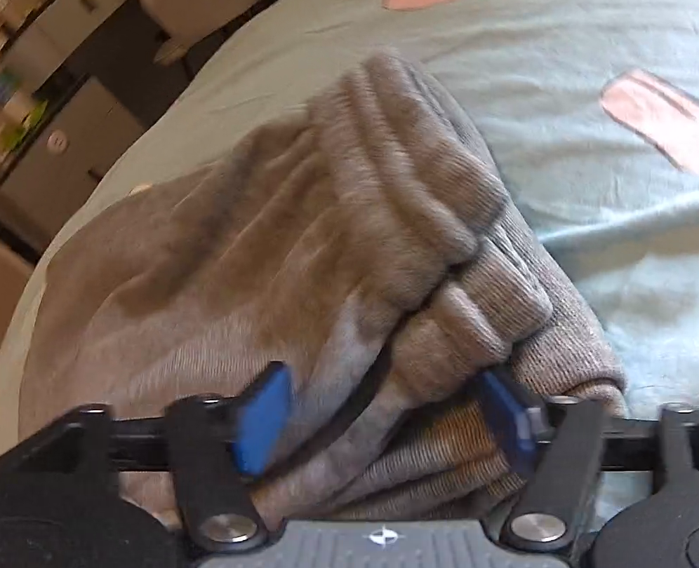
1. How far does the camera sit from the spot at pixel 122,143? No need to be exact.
~1.30 m.
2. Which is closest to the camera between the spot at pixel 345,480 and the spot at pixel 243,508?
The spot at pixel 243,508.
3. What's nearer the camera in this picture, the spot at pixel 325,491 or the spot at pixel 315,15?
The spot at pixel 325,491.
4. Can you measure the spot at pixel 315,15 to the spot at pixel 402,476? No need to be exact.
~0.44 m.
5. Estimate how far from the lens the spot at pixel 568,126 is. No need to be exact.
~0.20 m.
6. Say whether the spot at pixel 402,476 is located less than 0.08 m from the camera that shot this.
No.
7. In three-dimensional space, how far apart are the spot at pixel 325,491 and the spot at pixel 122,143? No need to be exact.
~1.39 m.
